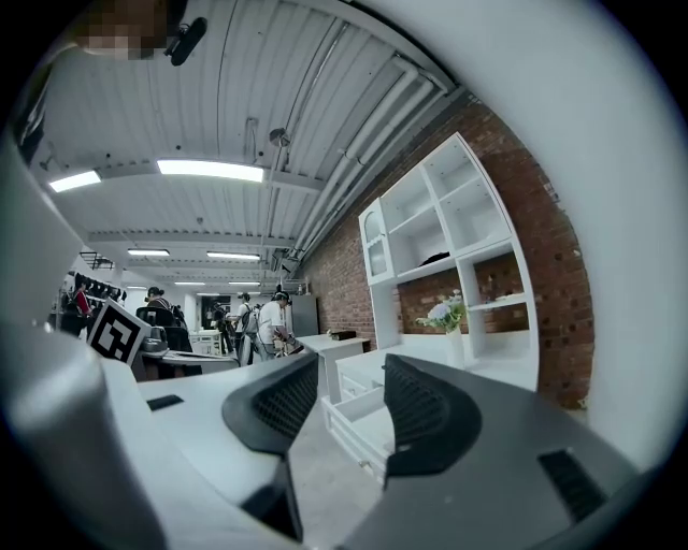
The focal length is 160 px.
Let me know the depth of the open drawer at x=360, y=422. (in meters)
The camera is 0.487 meters from the open drawer at x=360, y=422.
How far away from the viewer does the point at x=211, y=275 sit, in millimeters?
About 3965 millimeters.
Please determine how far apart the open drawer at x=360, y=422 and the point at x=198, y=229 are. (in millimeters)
Around 3952 millimeters.
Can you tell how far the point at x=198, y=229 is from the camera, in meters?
Around 2.544 meters.
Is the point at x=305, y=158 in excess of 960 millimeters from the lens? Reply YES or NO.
YES
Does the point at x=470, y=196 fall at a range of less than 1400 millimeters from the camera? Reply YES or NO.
YES
